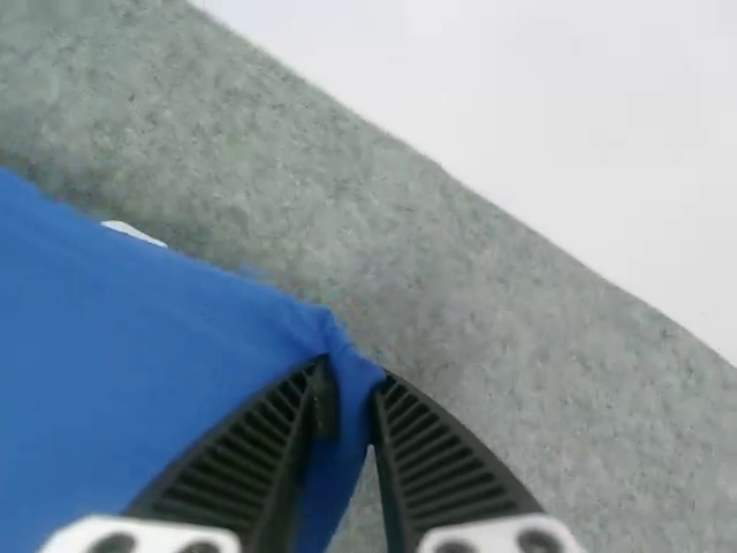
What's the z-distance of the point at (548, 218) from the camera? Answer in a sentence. That's 33.6 centimetres.
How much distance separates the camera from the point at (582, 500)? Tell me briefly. Looks like 29.8 centimetres.
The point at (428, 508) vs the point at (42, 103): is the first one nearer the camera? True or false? True
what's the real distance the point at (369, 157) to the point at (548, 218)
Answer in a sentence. That's roughly 12.6 centimetres.
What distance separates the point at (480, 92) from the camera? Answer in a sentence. I'd estimate 27.7 centimetres.
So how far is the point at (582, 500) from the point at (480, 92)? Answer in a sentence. They're about 23.5 centimetres apart.
